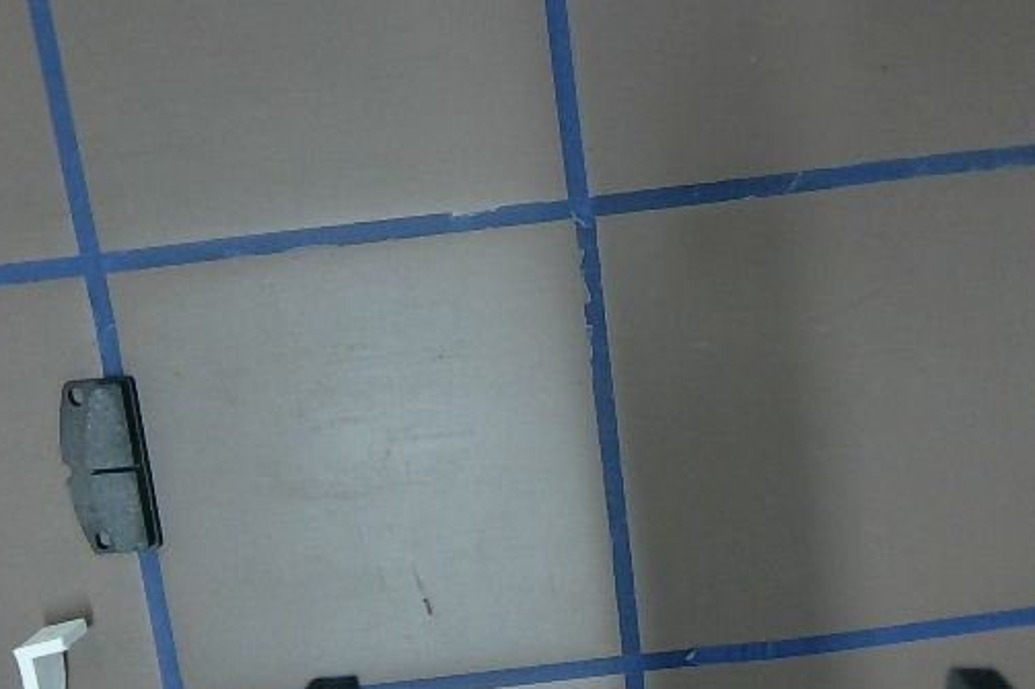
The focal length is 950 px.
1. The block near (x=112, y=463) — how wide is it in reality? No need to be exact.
4 cm
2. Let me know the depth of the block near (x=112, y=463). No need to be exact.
47 cm
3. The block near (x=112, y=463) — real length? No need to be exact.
9 cm
